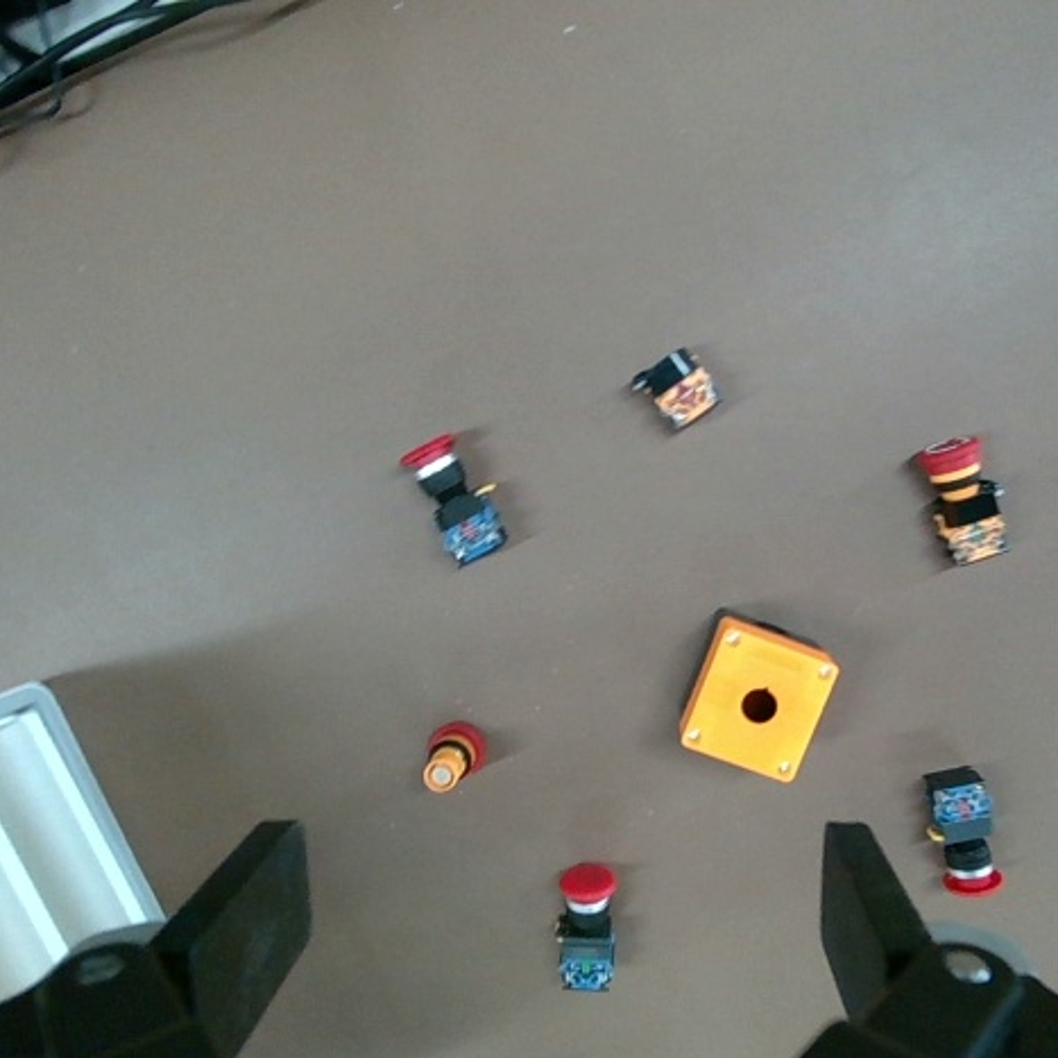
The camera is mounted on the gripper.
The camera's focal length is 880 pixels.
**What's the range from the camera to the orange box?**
51.6cm

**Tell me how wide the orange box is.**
7.6cm

